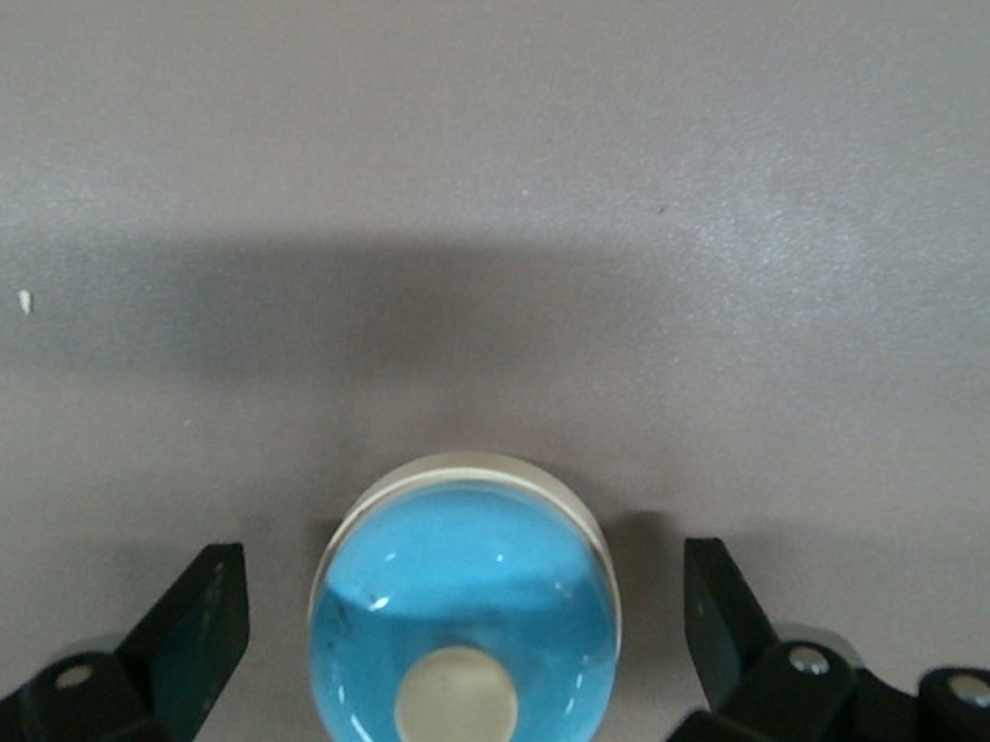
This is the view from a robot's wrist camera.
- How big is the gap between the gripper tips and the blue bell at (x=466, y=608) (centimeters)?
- 3.7 centimeters
